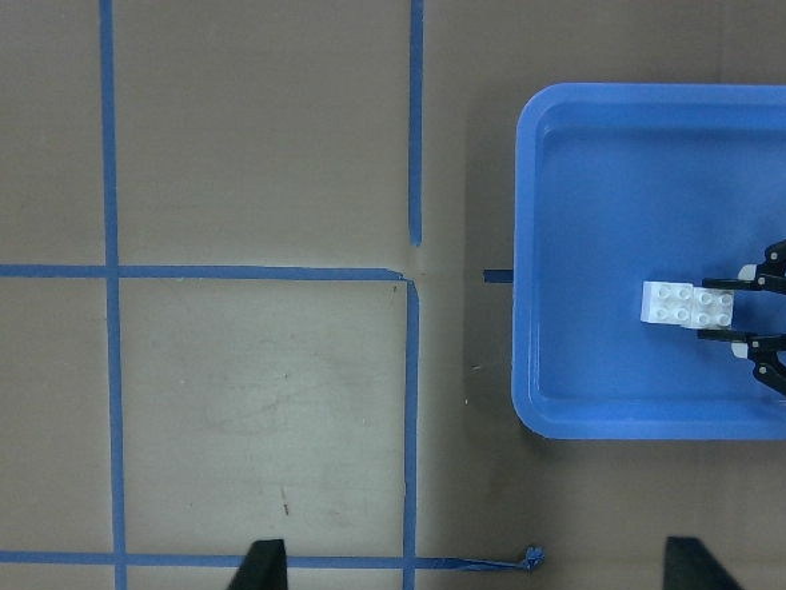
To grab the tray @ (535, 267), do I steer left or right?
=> For the tray @ (535, 267), it's right.
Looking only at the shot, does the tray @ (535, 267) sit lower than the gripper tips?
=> No.
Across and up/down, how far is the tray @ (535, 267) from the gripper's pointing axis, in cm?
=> It's 6.9 centimetres right and 6.3 centimetres up in the gripper's frame.
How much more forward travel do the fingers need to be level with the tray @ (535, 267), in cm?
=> It's 34.2 centimetres.
